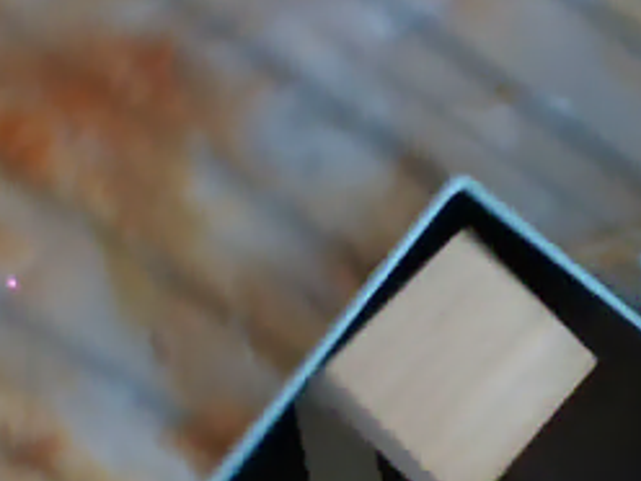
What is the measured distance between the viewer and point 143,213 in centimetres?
41.4

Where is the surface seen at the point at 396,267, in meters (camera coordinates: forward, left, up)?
(0.349, -0.023, -0.008)

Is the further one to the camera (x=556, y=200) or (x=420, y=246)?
(x=556, y=200)

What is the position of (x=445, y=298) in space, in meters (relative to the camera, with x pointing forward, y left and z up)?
(0.345, -0.037, -0.017)

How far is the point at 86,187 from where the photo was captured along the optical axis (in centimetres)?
41.5

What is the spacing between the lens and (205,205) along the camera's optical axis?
412 millimetres

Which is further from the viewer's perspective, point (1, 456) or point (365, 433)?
point (1, 456)

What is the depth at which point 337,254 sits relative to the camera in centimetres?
41.0

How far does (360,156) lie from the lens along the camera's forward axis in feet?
1.334

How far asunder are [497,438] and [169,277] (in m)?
0.136

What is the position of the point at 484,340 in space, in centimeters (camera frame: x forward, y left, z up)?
(34.5, -4.9, -3.0)

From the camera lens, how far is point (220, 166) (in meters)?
0.411

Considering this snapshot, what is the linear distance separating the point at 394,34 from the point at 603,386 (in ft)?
0.469

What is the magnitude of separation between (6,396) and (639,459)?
22.2cm

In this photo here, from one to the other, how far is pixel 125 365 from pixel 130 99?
9.3 cm

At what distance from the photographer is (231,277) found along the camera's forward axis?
16.28 inches

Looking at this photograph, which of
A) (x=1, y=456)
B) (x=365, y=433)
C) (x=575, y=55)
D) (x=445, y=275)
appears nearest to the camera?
(x=445, y=275)

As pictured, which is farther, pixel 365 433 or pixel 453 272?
pixel 365 433

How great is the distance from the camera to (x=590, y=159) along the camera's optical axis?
0.400 meters

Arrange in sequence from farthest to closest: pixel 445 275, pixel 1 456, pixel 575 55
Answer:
1. pixel 1 456
2. pixel 575 55
3. pixel 445 275

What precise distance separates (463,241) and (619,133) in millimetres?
89

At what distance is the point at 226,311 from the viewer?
41.4cm

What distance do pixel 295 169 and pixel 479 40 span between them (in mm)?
78
